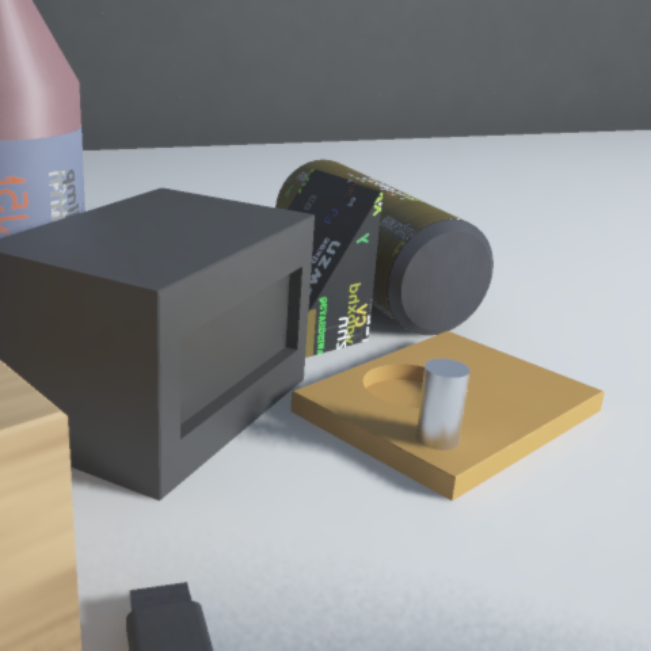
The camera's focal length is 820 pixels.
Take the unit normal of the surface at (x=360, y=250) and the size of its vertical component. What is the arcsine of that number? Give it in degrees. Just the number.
0
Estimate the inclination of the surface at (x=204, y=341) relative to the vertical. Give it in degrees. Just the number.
0
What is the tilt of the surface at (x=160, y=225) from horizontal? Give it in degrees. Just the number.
0
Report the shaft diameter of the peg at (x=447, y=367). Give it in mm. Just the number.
14
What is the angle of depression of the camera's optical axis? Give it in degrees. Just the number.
23
